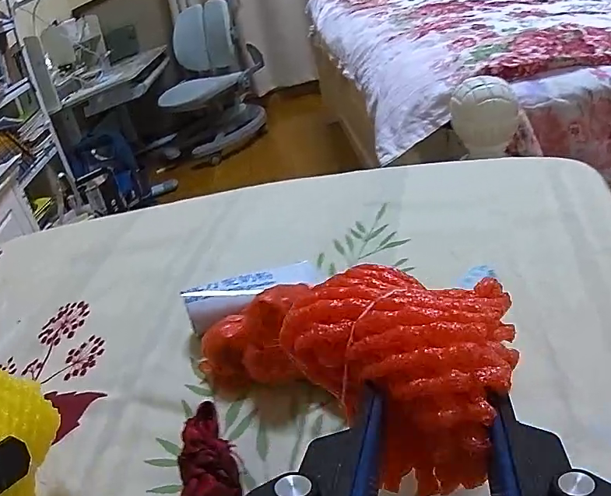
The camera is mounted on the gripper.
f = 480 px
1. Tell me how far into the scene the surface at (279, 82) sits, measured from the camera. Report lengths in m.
Approx. 2.929m
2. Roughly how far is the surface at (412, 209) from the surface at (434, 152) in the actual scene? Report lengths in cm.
Approx. 33.6cm
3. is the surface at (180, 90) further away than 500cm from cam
No
